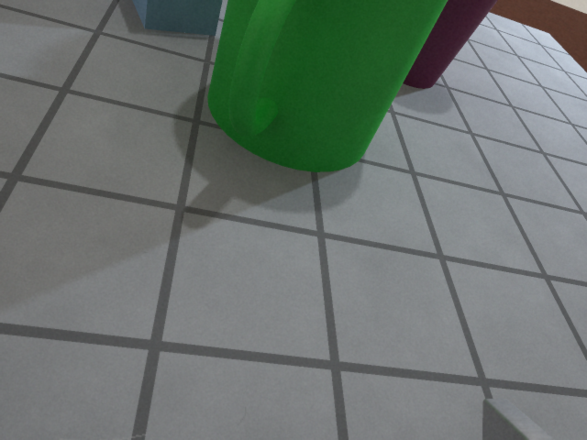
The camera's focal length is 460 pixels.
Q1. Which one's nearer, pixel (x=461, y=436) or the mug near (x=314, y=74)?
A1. pixel (x=461, y=436)

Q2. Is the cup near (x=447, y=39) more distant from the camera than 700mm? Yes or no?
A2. no

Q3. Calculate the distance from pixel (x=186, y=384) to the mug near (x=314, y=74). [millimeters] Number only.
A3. 121

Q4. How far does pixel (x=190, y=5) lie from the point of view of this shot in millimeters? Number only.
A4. 256

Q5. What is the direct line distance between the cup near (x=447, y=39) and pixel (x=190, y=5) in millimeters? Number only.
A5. 158

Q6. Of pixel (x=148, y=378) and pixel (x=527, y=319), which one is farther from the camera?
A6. pixel (x=527, y=319)

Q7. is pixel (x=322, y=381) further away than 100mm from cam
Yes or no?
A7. yes

